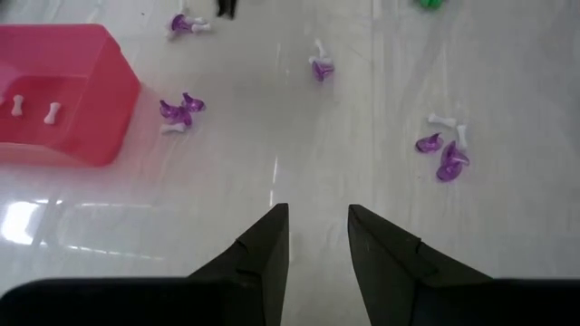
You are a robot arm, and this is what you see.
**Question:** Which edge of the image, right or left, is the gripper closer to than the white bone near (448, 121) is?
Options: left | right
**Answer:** left

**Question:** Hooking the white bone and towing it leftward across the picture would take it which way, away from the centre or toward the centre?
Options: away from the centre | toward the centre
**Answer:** toward the centre

